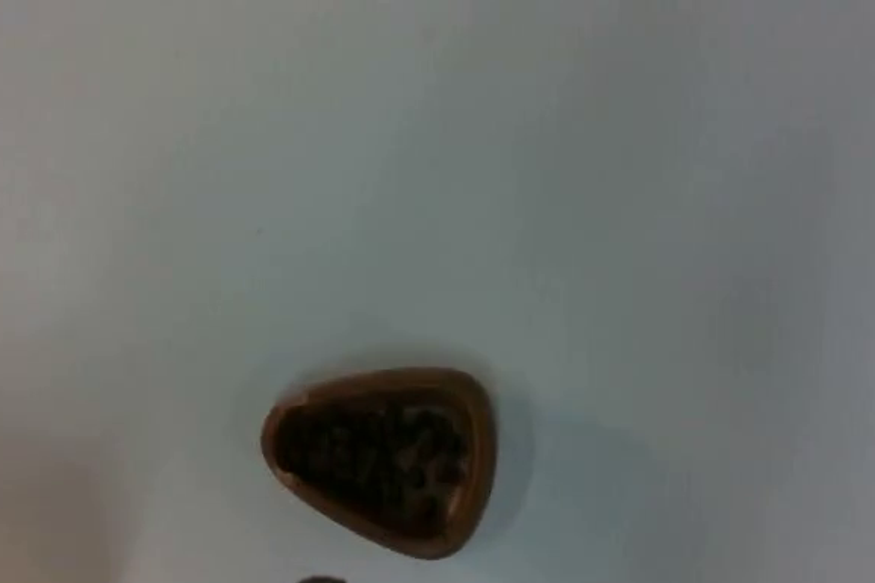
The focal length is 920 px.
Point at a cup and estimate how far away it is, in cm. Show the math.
Location: (383, 456)
Opposite edges: (267, 463), (495, 463)
Span in pixels = 495 - 267 = 228 px
True span ≈ 9.2 cm
Depth = focal length * true span / span in pixels = 920 * 9.2 / 228 = 37.1 cm
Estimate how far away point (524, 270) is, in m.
0.39
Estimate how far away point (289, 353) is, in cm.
39.3
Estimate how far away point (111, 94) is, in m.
0.41
